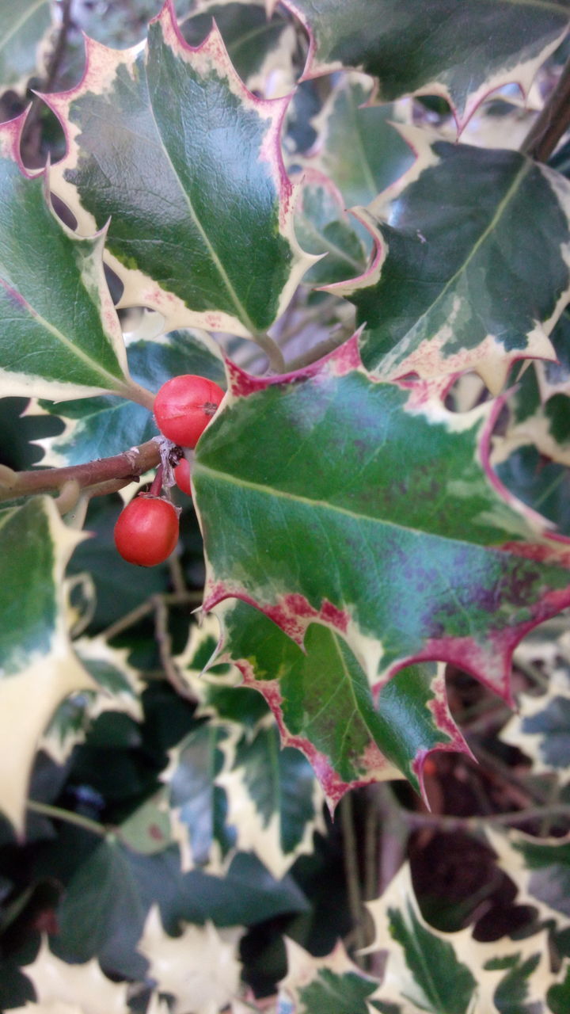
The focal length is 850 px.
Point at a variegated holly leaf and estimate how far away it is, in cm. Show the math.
Pixel: (340, 703)
Edges: (216, 611), (465, 749)
Size in the image = sqrt((465 - 216)**2 + (749 - 611)**2) = 285 px
True size ~ 4.1 cm
Distance = focal length * true size / size in the image = 850 * 4.1 / 285 = 12.2 cm
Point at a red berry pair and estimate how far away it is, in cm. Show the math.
Pixel: (151, 509)
Edges: (139, 566), (198, 377)
Size in the image = sqrt((198 - 139)**2 + (566 - 377)**2) = 198 px
True size ~ 2.7 cm
Distance = focal length * true size / size in the image = 850 * 2.7 / 198 = 11.6 cm
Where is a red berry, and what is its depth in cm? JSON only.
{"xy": [147, 531], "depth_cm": 11.1}
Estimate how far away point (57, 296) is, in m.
0.119
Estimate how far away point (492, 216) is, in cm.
14.9
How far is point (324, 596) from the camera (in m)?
0.102
